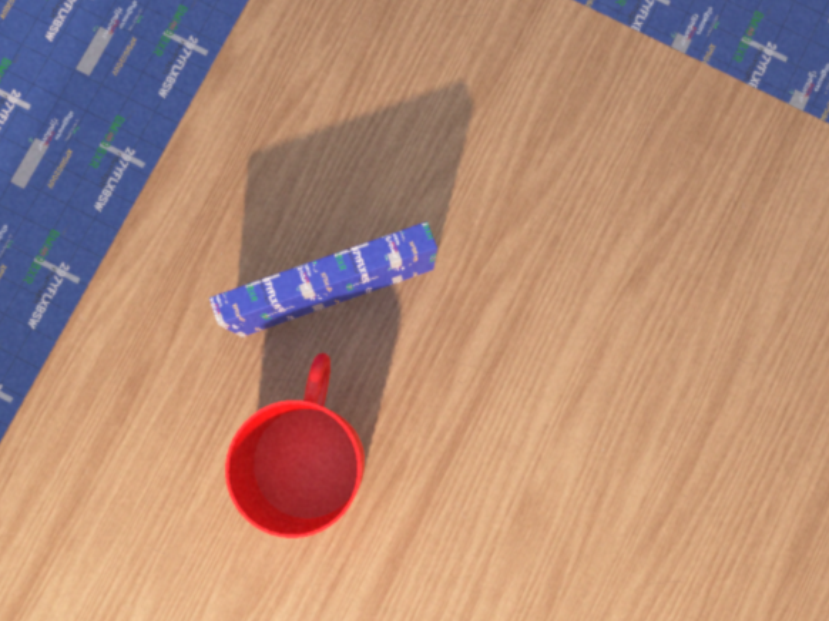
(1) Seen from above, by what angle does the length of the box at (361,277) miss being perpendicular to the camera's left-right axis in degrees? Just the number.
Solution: 67
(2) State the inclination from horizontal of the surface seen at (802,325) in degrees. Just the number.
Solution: 0
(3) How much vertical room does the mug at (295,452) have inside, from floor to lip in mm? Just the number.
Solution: 86
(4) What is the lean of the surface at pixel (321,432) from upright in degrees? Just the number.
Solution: 90
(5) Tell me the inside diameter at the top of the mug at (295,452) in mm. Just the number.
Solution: 86
